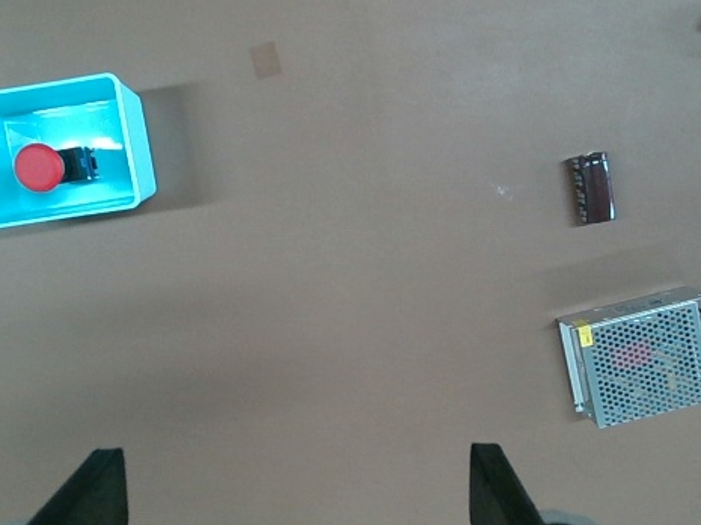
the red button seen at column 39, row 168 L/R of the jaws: left
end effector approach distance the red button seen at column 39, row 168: 30 centimeters
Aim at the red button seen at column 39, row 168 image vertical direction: up
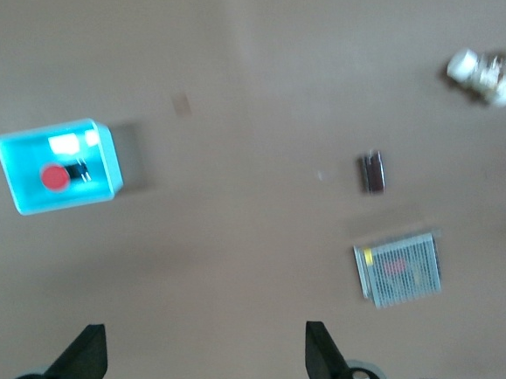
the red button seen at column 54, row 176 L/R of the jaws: left
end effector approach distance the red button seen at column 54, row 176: 31 centimeters
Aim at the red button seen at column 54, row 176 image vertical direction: up
